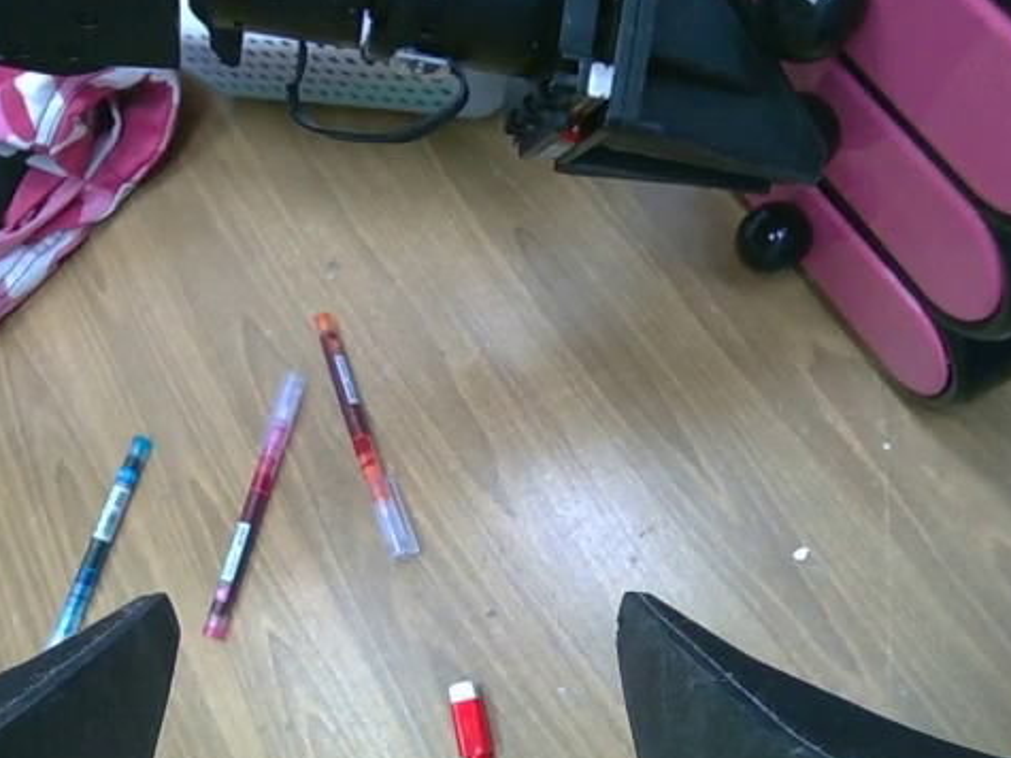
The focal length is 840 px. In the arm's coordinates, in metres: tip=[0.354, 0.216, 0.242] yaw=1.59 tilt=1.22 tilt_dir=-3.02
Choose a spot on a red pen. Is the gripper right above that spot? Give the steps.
Red pen: at (467, 703)
Spot straight below the gripper: (566, 717)
Gap right in the picture ≈ -0.040 m
Gap up in the picture ≈ 0.007 m
Picture right, in the arm's axes = (cos(yaw), sin(yaw)) = (cos(1.59), sin(1.59)) = (-0.019, 1.000)
Picture up, in the arm's axes = (-sin(yaw), cos(yaw)) = (-1.000, -0.019)
Move = gap right × picture right + gap up × picture up = -0.040 × (-0.019, 1.000) + 0.007 × (-1.000, -0.019) = (-0.006, -0.040) m
Goal = tip + move = (0.354, 0.216) + (-0.006, -0.040) = (0.348, 0.176) m
Length of the move = √((-0.006)² + (-0.040)²) = 0.040 m
Lined up (within 0.02 m)? 0.040 ≥ 0.02, so no
